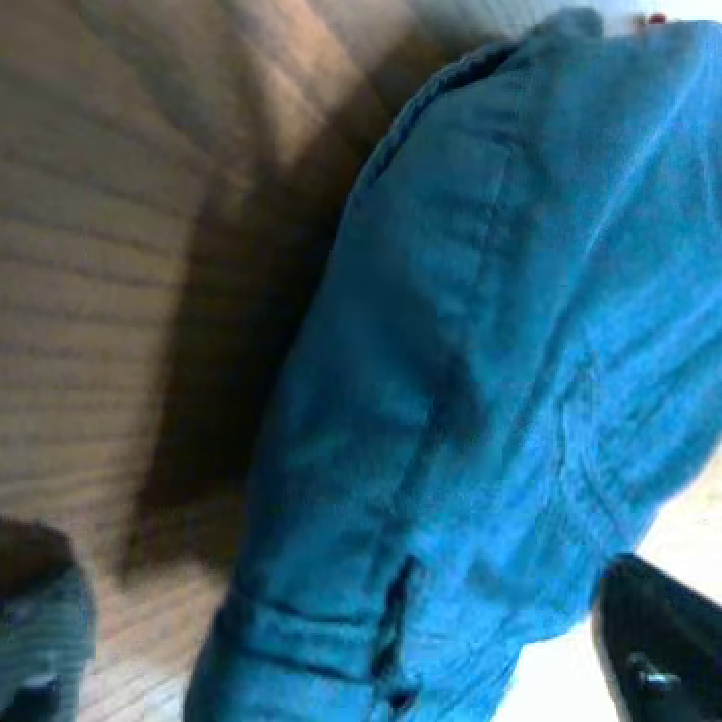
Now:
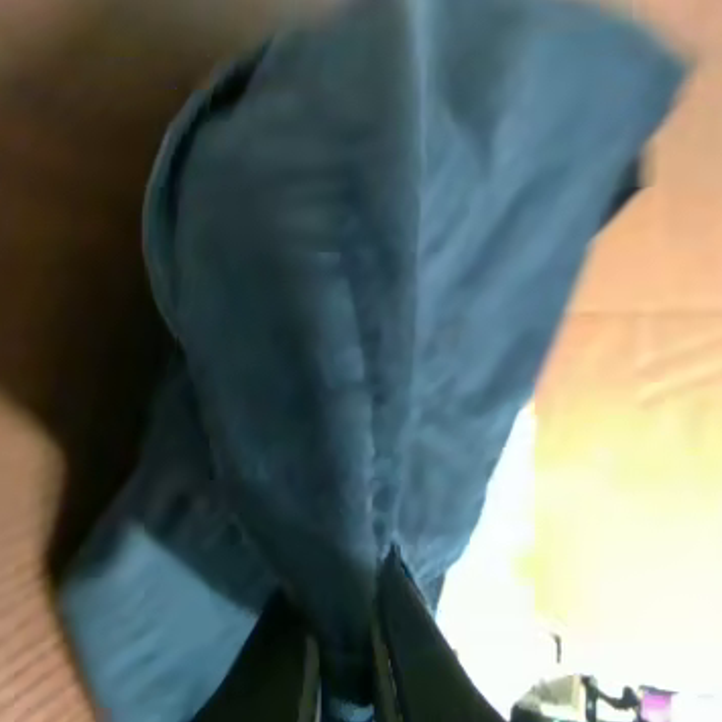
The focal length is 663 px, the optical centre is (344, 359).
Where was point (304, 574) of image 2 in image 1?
on the gripper
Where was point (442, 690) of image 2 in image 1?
on the gripper
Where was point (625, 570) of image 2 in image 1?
hidden
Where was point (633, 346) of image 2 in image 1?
[719, 466]
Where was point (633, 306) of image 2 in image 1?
out of view
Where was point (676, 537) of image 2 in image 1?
hidden
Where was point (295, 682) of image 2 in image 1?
on the gripper
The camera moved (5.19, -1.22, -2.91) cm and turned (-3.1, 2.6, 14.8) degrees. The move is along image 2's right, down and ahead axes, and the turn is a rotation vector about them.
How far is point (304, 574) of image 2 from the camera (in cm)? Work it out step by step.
Match in image 1: it moves with the camera, so can't triangulate
Depth ≈ 8.6 cm
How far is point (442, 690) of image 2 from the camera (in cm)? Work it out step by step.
Match in image 1: it moves with the camera, so can't triangulate
Depth ≈ 5.8 cm
